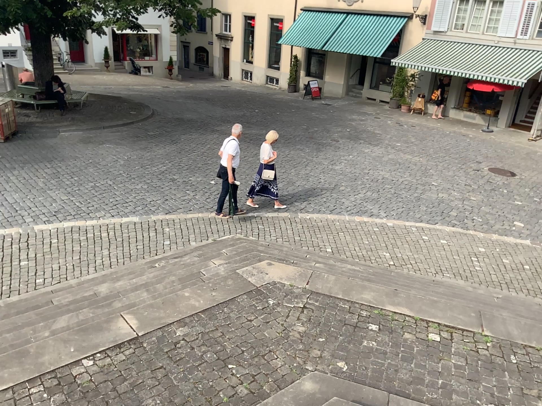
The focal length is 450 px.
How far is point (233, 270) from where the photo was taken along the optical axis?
4578 millimetres

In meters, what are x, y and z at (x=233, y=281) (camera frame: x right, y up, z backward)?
(-0.33, -0.76, -4.37)

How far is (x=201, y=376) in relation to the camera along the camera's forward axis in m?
3.12

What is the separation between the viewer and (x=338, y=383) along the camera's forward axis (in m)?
2.99

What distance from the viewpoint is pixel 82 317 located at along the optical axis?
388cm

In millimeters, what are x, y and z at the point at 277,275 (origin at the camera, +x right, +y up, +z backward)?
(107, -713, -4469)

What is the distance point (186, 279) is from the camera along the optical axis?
14.8 ft

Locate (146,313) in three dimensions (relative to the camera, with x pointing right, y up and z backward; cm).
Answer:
(-102, -93, -382)

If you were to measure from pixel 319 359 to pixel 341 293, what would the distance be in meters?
0.97

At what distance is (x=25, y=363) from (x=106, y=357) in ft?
1.74

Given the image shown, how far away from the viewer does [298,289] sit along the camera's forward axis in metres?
4.24

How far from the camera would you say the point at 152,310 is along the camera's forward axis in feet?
12.7

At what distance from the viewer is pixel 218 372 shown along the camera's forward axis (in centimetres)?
317

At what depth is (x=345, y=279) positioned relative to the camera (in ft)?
14.7
